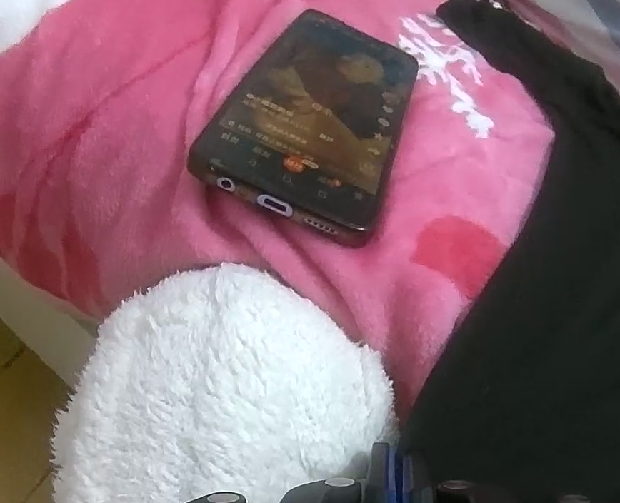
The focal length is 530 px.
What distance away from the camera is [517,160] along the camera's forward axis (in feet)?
0.950

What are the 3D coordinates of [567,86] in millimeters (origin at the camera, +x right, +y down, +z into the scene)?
(224, -158, 432)

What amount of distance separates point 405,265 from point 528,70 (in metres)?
0.307

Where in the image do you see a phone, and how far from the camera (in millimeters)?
[306,126], 221 millimeters

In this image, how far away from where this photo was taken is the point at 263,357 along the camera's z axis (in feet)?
0.541

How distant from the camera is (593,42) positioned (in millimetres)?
513

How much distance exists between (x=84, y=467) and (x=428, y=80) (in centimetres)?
26.5

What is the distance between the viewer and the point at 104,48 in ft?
0.737

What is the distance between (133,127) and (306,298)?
0.103 m

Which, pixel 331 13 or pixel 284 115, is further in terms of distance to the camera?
pixel 331 13

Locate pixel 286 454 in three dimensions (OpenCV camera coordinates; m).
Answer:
(-0.008, 0.058, 0.147)

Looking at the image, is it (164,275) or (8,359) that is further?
(8,359)

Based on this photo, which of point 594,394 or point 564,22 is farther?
point 564,22

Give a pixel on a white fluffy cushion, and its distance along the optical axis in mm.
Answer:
(219, 394), 154 mm

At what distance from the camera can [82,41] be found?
22.5 centimetres

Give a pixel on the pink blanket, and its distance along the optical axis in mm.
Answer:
(112, 101), 215 mm

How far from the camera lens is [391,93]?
0.868 ft

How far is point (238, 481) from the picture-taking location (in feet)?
0.457

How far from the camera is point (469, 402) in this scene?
180 mm

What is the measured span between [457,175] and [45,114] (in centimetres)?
19.5
